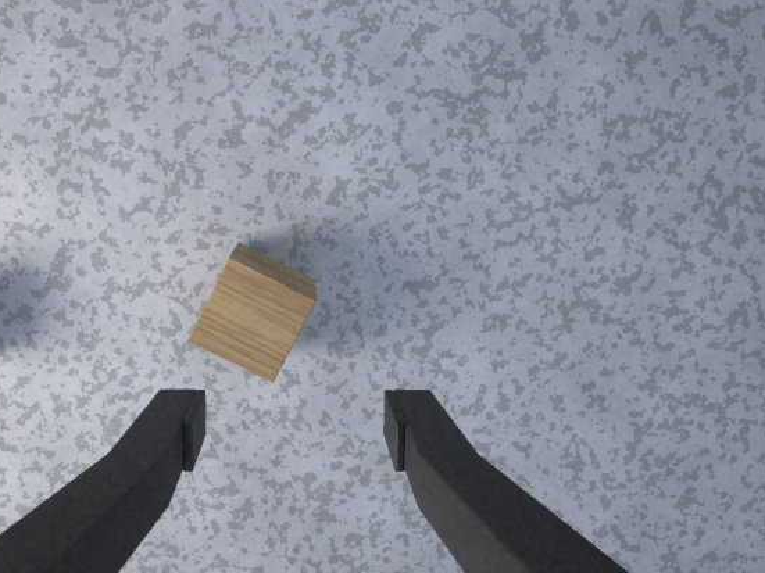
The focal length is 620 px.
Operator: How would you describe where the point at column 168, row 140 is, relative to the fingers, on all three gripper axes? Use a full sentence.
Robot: Expressed in the hand's own frame, the displacement to the point at column 168, row 140 is 92 mm left, 70 mm up and 315 mm forward.
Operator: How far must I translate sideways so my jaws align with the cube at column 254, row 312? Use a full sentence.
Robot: The lateral shift required before the jaws line up with the cube at column 254, row 312 is 28 mm left.
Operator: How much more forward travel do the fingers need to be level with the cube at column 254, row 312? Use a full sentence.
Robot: In the gripper's forward direction, the gap from the tips to the cube at column 254, row 312 measures 257 mm.
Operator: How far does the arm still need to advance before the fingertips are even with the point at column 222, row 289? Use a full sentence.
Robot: The forward offset of the point at column 222, row 289 from the gripper's fingertips along the gripper's axis is 256 mm.
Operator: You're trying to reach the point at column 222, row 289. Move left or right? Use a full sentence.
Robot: Aligning the TCP with the point at column 222, row 289 requires a shift to the left.
